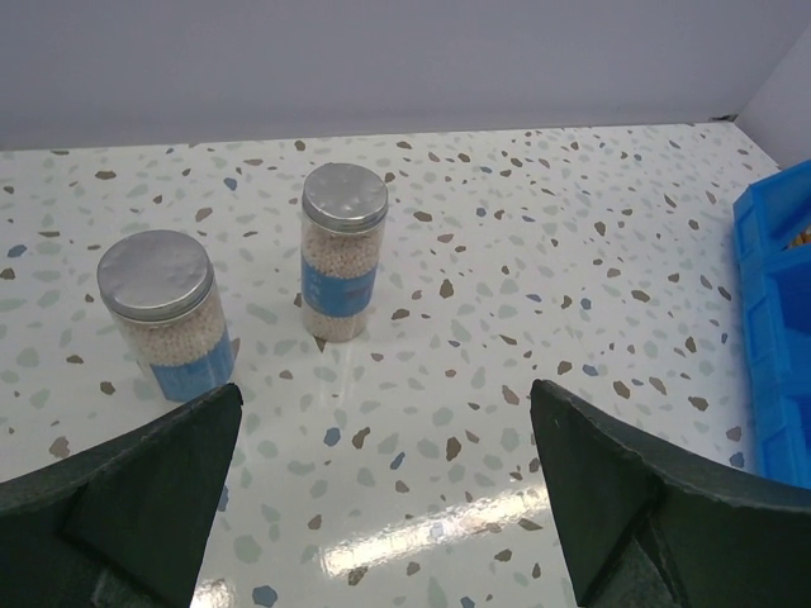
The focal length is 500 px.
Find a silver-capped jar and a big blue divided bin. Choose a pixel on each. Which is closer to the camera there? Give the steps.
Silver-capped jar: at (156, 272), depth ~ 26.7 cm
Big blue divided bin: at (773, 212), depth ~ 60.7 cm
Comparison: 26.7 < 60.7
Closer: silver-capped jar
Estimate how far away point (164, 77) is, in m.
0.526
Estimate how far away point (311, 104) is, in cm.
60.4
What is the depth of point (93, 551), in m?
0.078
